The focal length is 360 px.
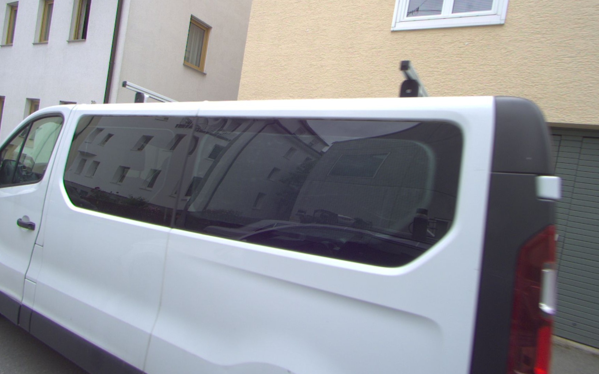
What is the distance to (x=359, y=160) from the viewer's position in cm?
142

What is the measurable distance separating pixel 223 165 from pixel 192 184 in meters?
0.17

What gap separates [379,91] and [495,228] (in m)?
0.65

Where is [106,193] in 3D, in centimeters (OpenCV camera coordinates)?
(-126, 4, 230)

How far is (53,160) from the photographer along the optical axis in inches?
97.4

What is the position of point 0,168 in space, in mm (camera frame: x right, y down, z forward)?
(-2586, -150, 3015)

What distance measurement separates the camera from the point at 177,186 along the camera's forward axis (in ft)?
6.01

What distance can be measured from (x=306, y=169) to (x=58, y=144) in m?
2.01

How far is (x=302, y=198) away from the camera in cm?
151

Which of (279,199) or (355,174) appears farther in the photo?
(279,199)

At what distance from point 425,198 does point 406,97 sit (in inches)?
16.6

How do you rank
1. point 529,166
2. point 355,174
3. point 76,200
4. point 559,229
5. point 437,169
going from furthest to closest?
point 76,200 → point 355,174 → point 437,169 → point 529,166 → point 559,229

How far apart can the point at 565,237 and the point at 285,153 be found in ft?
3.43

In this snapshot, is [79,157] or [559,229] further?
[79,157]

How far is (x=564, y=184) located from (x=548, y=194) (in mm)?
122

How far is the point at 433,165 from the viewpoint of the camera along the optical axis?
4.25 ft

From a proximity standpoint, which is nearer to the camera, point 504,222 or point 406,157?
point 504,222

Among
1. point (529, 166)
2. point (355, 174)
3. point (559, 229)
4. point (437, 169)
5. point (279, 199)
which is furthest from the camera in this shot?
point (279, 199)

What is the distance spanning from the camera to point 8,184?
3.02 meters

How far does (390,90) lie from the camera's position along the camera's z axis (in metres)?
1.28

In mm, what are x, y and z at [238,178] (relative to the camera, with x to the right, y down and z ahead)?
(-280, -38, 1649)

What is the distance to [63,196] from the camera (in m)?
2.36

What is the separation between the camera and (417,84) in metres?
1.44
